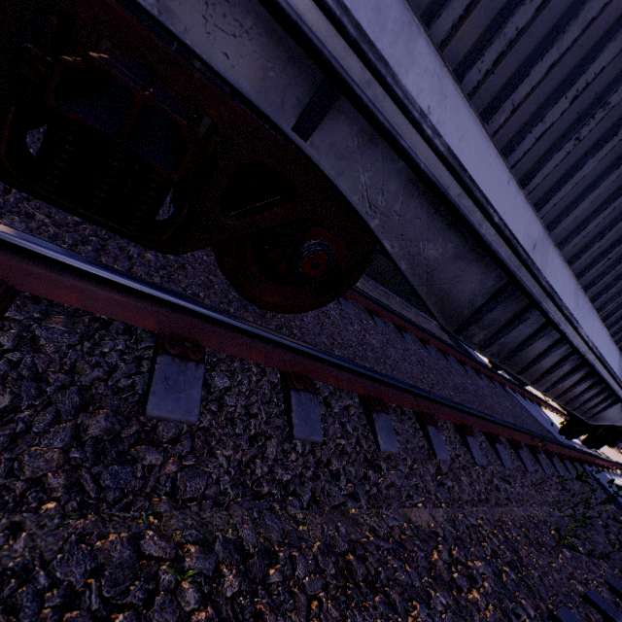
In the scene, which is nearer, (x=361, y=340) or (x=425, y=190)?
(x=425, y=190)

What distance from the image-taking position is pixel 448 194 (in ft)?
4.97

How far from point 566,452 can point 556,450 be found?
2.32 ft

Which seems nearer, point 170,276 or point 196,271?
point 170,276

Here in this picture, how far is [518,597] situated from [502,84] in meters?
2.87

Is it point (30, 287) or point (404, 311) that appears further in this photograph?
point (404, 311)

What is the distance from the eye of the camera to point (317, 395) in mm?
1976

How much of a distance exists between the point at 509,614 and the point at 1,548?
232cm

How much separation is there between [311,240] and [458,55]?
1.05 m

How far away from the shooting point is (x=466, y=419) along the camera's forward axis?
3.45 meters

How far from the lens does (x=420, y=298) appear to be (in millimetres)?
2109

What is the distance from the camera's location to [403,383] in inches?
104

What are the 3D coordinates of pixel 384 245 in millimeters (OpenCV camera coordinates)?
(411, -367, 1742)

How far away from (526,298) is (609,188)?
92 cm

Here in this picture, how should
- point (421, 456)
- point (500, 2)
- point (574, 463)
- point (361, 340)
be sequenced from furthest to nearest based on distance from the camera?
point (574, 463) → point (361, 340) → point (421, 456) → point (500, 2)

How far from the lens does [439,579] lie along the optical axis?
162 centimetres

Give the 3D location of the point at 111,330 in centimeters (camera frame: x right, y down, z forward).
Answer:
(-90, 9, 140)

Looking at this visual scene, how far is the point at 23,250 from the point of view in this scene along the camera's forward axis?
3.86ft

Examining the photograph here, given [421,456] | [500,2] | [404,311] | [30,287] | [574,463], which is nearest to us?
[30,287]

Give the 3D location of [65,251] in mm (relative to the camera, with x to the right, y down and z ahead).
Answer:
(-995, -242, 1261)

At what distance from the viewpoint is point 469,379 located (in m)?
5.98

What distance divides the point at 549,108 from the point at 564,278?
4.48 feet

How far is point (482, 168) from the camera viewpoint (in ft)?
5.21
